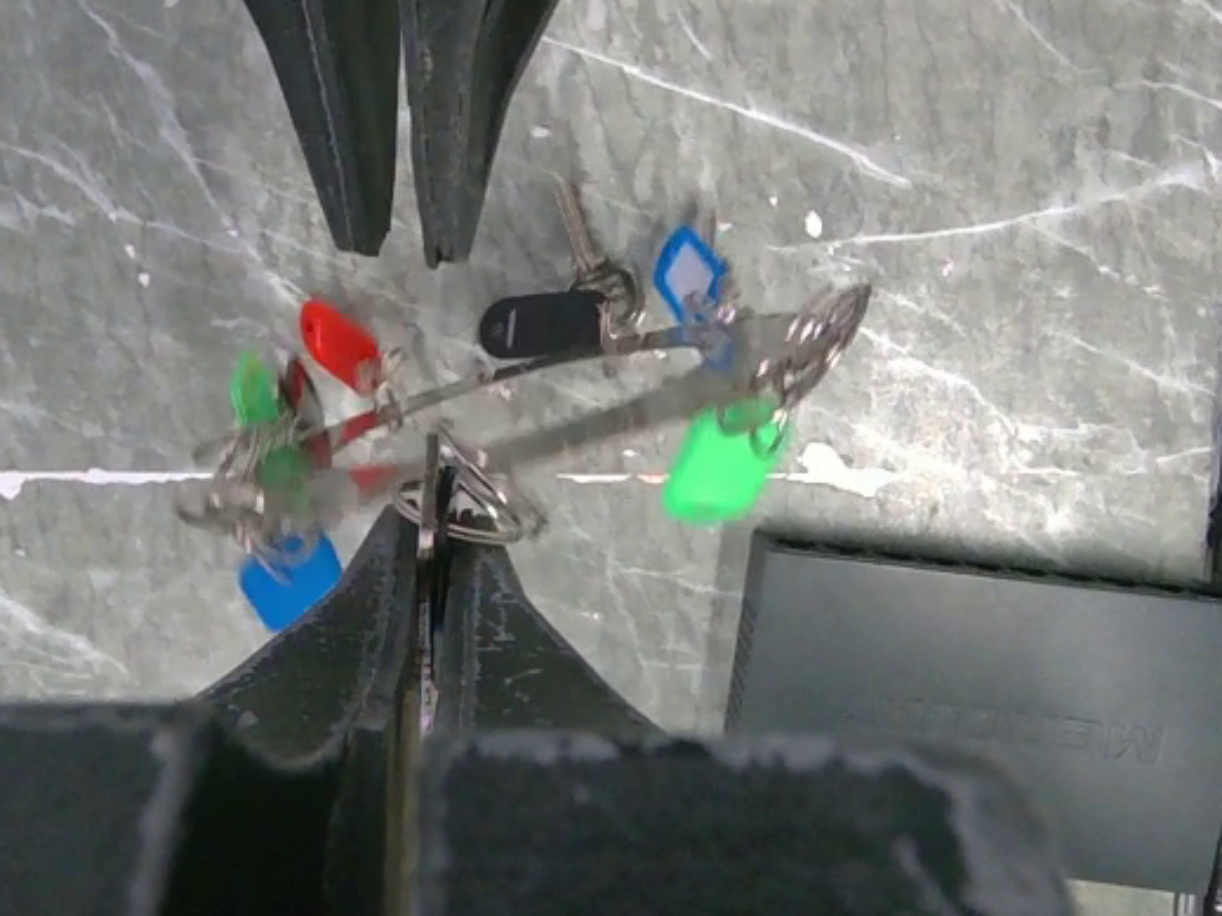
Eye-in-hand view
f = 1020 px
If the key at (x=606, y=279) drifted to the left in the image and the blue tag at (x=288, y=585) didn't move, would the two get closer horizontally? yes
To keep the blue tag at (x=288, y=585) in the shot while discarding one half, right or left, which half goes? right
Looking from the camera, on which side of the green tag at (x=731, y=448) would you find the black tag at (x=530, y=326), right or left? left
